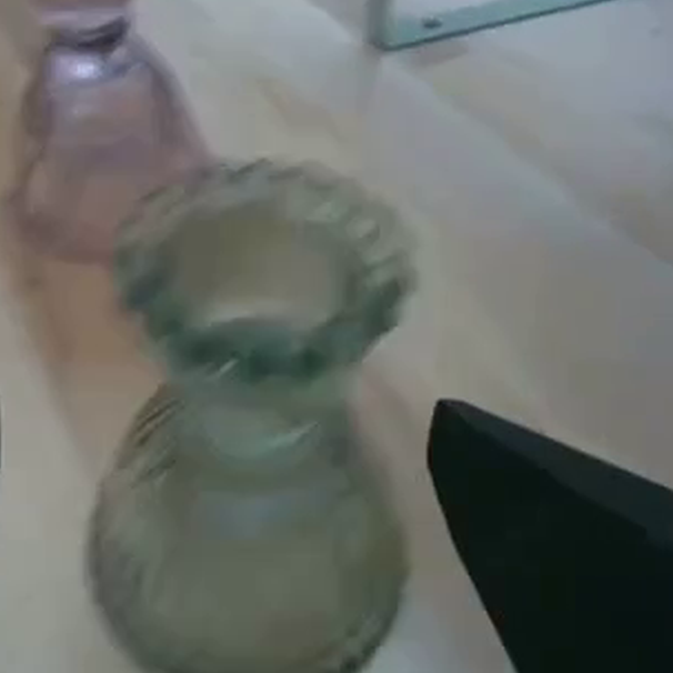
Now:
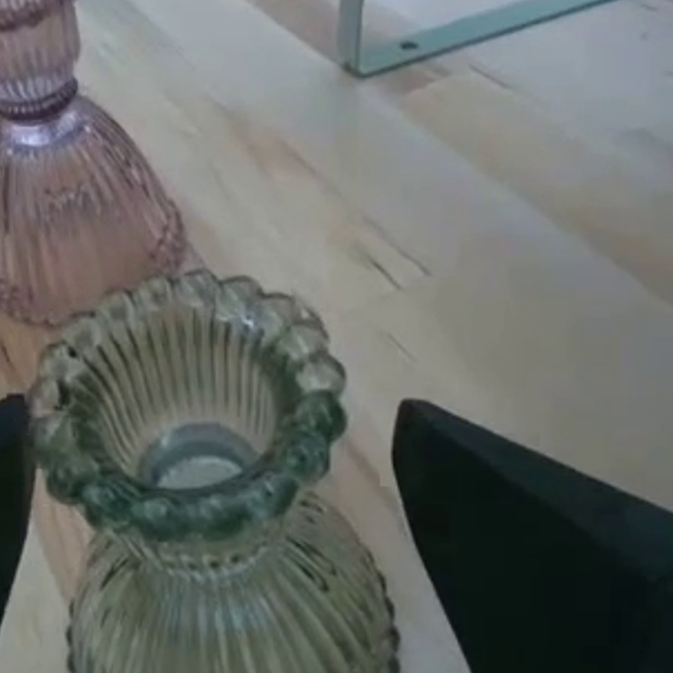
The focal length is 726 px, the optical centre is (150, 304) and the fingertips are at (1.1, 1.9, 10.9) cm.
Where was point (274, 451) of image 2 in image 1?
[339, 317]
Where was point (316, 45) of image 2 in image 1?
[343, 19]
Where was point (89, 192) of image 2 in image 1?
[130, 132]
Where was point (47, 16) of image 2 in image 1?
out of view
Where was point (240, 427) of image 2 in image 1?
[302, 311]
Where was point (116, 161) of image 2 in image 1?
[159, 104]
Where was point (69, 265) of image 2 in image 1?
[105, 205]
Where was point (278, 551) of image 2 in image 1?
[318, 438]
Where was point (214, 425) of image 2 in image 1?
[280, 316]
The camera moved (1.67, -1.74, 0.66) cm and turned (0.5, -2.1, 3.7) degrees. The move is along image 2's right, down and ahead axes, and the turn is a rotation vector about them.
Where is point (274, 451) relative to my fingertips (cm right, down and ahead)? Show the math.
Same point in image 1: (339, 317)
Lens distortion: small
With the camera's turn undone = (339, 317) rotated by (-0.5, 2.1, -3.7) degrees = (368, 310)
Disparity in y = 310 - 451 = -141 px
Pixels from centre = 310 - 304 = 6 px
Depth = (focal length · move down - pixels from centre · move ahead) / disparity = (726 · (-1.74) - 6 · 0.66) / (-141) = (-1263.24 - 3.96) / (-141) = -1267.2 / (-141) = 9.0 cm
Right of the camera = (x - centre x) · depth / focal length = (274 - 150) · 9.0 / 726 = 1.5 cm
Down from the camera = (y - centre y) · depth / focal length = (451 - 304) · 9.0 / 726 = 1.8 cm
From the fingertips = (right, down, depth) - fingertips = (1.5, 1.8, 9.0) - (1.1, 1.9, 10.9) = (0.4, -0.1, -1.9) cm
Between the fingers? yes
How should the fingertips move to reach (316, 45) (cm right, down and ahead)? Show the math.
Same point in image 1: (343, 19)
Lens distortion: small
With the camera's turn undone = (343, 19) rotated by (-0.5, 2.1, -3.7) degrees = (352, 11)
Disparity in x = 352 - 316 = 36 px
Pixels from centre = 352 - 150 = 202 px
Depth = (focal length · move right - pixels from centre · move ahead) / disparity = (726 · 1.67 - 202 · 0.66) / 36 = (1212.42 - 133.32) / 36 = 1079.1 / 36 = 30.0 cm
Right of the camera = (x - centre x) · depth / focal length = (316 - 150) · 30.0 / 726 = 6.9 cm
Down from the camera = (y - centre y) · depth / focal length = (45 - 304) · 30.0 / 726 = -10.7 cm
From the fingertips = (right, down, depth) - fingertips = (6.9, -10.7, 30.0) - (1.1, 1.9, 10.9) = (5.8, -12.6, 19.1) cm
Between the fingers? no
